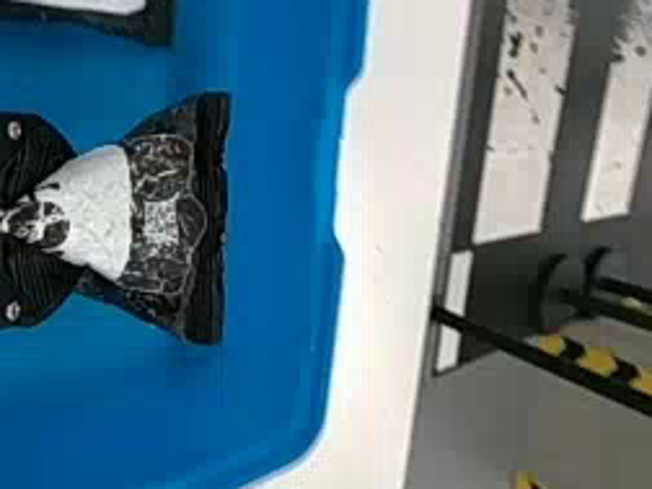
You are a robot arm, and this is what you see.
1. Identify whichever of the spot at pixel (x=29, y=355) and the spot at pixel (x=241, y=221) lies farther from the camera. Reply in plain English.
Of the spot at pixel (x=29, y=355) and the spot at pixel (x=241, y=221), the one with the larger depth is the spot at pixel (x=241, y=221).
2. Where along the depth axis is the spot at pixel (x=91, y=112), counting from the camera in inches? Reply in plain English.
From the viewpoint of this photo, the spot at pixel (x=91, y=112) is 10.1 inches away.
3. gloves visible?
No.
4. At which pixel can you see the bin, and how far away, in inches?
(x=280, y=340), 12.1 inches
5. How far is the spot at pixel (x=322, y=53) away from the black packet at (x=159, y=218) in inches? Reply in plain English.
Taking depth into account, the spot at pixel (x=322, y=53) and the black packet at (x=159, y=218) are 5.3 inches apart.
